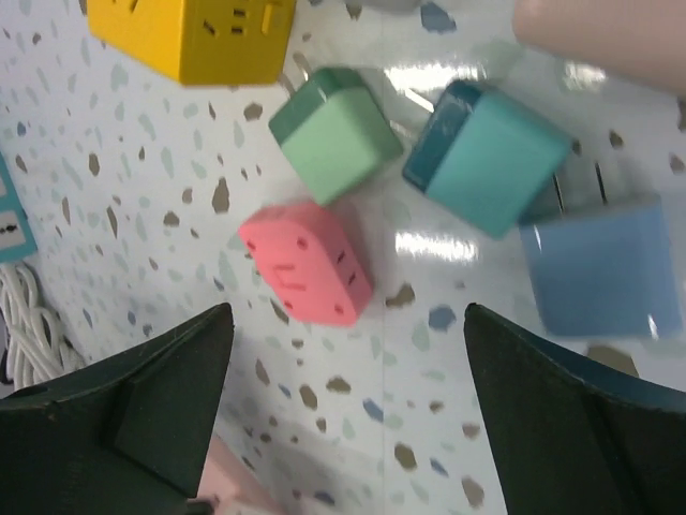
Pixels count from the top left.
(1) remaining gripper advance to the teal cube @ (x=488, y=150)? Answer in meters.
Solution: 0.035 meters
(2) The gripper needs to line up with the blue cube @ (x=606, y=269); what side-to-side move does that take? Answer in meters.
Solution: 0.082 meters right
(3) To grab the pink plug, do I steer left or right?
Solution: left
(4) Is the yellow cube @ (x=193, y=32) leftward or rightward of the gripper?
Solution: left
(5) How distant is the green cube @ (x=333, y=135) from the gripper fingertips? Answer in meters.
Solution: 0.071 meters
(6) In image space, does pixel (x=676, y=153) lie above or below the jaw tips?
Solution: above
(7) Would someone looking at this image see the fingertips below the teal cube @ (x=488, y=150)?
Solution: yes
